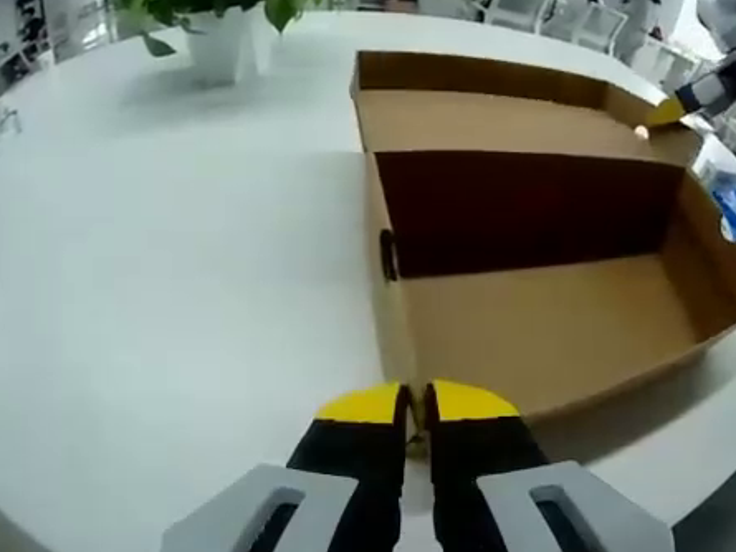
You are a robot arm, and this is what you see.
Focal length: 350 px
What distance separates the spot at pixel (281, 404) from the camera?
Answer: ~19.7 centimetres.
Say the depth of the spot at pixel (596, 23).
Answer: ~188.2 centimetres.
Please tell me the depth of the spot at pixel (161, 311) as seen from the camera.
Answer: ~22.9 centimetres.
Not the pixel distance, the real one: how far is the spot at pixel (217, 85) from the spot at pixel (596, 23)?
Answer: ~312.6 centimetres.
Please identify which of the spot at pixel (626, 369) and the spot at pixel (217, 85) is nearest the camera.
Answer: The spot at pixel (626, 369).
Depth-wise, the spot at pixel (267, 306) or the spot at pixel (262, 19): which comes first?
Answer: The spot at pixel (267, 306).
